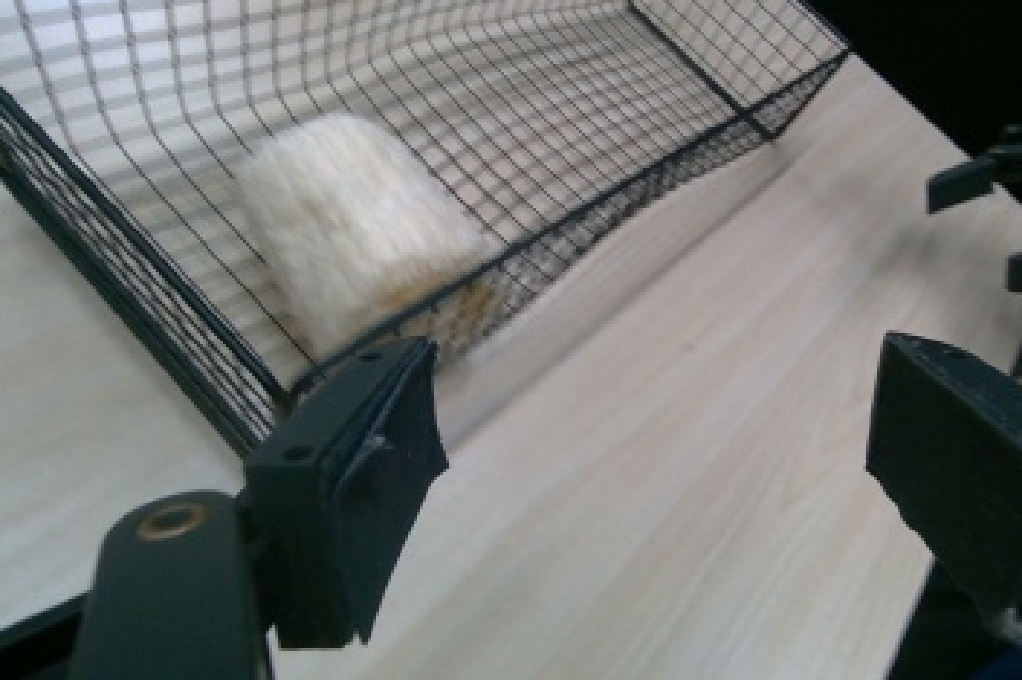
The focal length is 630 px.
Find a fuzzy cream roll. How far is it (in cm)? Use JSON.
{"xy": [366, 235], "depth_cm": 18.6}
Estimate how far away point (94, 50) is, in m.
0.246
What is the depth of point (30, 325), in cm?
19.3
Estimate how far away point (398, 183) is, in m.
0.200
